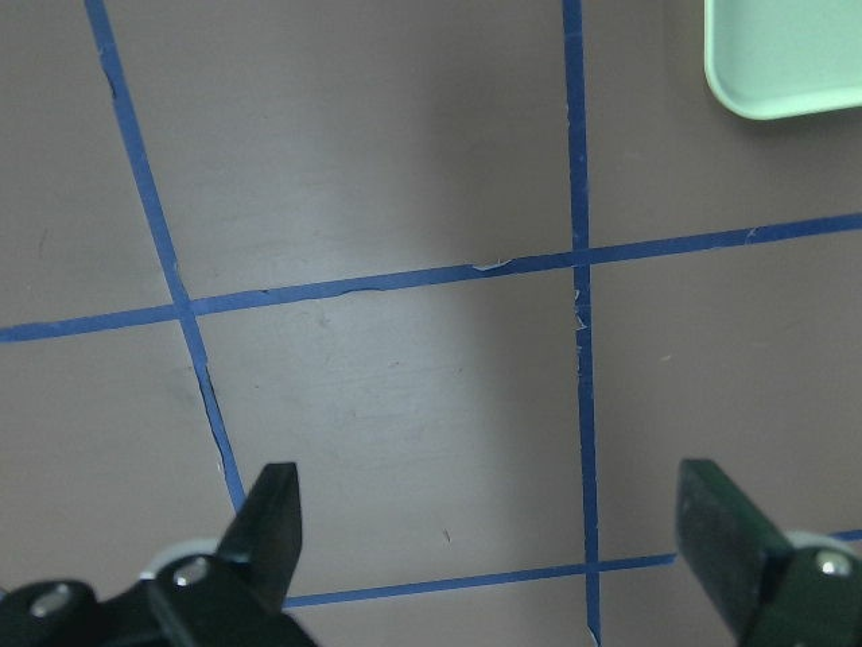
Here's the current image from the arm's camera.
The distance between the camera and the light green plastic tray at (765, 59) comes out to 13.1 inches.
